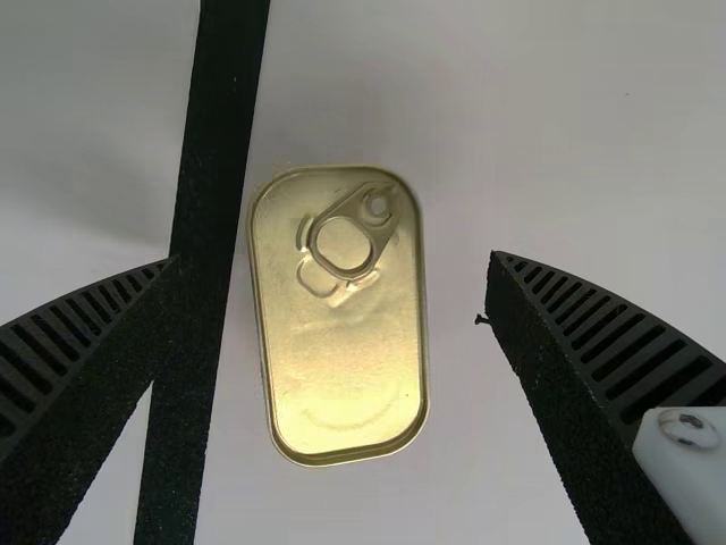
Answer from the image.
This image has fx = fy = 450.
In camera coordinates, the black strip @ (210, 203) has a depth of 168 millimetres.
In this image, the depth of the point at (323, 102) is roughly 173 millimetres.
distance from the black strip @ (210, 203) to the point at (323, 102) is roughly 58 millimetres
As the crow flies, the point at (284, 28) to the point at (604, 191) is 158 millimetres.
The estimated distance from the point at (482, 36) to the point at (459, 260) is 94 millimetres.
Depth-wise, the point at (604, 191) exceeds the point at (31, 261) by 51 millimetres.
